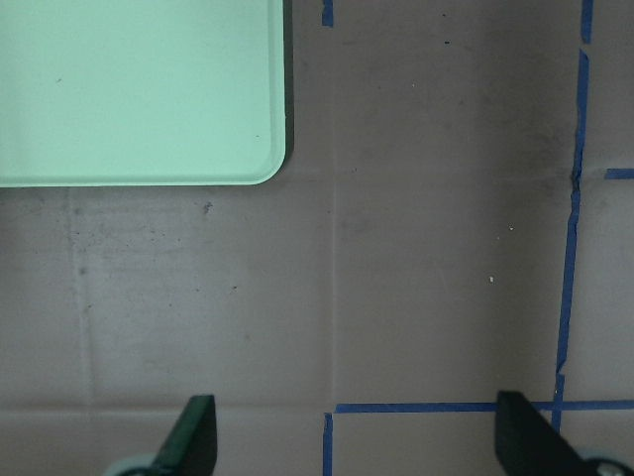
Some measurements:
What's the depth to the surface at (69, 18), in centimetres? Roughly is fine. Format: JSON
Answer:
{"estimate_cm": 41}
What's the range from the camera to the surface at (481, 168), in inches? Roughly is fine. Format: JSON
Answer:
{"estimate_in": 17}
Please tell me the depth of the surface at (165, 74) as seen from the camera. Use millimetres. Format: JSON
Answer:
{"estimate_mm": 416}
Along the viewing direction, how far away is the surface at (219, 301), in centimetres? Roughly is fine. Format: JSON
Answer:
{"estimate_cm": 45}
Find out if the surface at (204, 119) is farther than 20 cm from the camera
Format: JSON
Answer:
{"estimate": true}
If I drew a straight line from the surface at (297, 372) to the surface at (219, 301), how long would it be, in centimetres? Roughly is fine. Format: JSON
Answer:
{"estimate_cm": 11}
